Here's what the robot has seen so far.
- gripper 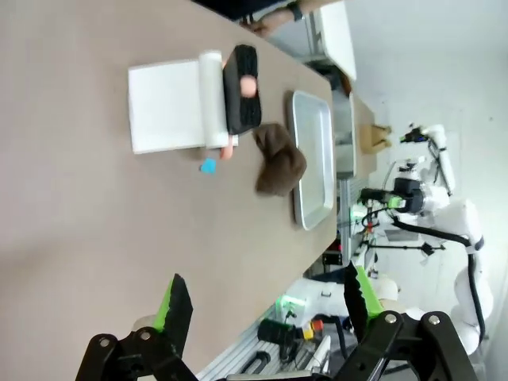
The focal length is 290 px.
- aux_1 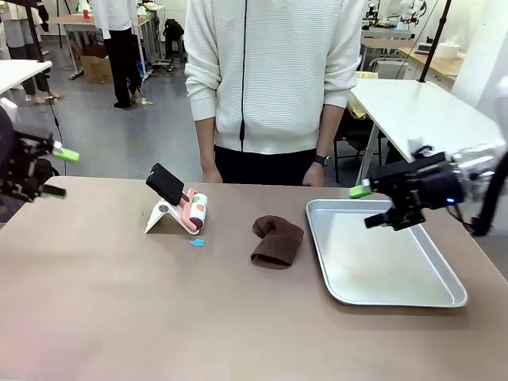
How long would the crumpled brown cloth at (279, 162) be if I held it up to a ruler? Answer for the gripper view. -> 14.4 cm
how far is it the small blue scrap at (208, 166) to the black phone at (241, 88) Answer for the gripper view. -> 19.1 cm
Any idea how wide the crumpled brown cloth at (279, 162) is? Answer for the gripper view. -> 8.7 cm
